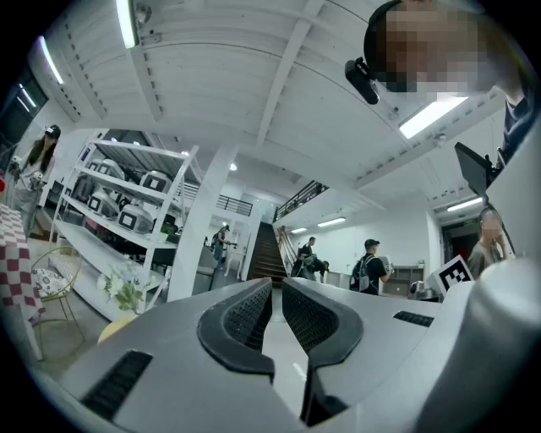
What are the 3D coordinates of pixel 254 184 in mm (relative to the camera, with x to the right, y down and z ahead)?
(-1126, -1807, 7153)

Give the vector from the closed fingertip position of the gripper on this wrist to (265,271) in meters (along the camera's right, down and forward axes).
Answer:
(-0.270, 1.634, 3.567)

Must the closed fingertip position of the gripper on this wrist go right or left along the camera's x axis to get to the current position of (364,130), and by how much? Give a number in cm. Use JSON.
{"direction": "right", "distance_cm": 119.0}

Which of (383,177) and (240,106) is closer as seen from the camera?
(240,106)

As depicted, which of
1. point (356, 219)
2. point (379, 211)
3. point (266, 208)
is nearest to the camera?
point (379, 211)

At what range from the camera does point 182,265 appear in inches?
45.60

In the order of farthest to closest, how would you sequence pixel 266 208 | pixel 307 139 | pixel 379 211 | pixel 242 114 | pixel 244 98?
pixel 266 208
pixel 379 211
pixel 307 139
pixel 242 114
pixel 244 98

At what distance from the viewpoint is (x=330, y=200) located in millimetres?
3169

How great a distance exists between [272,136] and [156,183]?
166.2cm

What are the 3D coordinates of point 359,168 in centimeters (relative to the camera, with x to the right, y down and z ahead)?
(152.3, -85.2, 196.6)

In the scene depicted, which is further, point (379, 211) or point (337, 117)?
point (379, 211)

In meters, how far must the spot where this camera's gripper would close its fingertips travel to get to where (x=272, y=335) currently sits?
1.798

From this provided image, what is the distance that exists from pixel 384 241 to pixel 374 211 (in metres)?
0.861

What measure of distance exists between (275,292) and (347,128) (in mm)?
3493

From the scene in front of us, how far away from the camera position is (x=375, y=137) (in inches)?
52.04

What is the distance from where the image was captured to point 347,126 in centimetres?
133.9

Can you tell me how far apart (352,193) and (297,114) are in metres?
1.815

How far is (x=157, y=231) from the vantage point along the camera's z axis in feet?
2.631

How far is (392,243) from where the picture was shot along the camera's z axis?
225.1 cm

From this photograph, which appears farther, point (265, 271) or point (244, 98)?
point (265, 271)

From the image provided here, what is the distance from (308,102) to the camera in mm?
1189

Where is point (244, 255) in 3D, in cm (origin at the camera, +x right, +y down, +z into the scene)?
(-85.3, 113.7, 351.9)

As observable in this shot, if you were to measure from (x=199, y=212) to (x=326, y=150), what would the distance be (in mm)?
2019

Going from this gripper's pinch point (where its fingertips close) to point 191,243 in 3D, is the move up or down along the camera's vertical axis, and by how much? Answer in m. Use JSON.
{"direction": "down", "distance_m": 0.244}

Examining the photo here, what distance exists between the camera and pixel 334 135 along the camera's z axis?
153.1 cm

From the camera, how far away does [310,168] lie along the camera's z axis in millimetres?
2078

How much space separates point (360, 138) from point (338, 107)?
56.2 cm
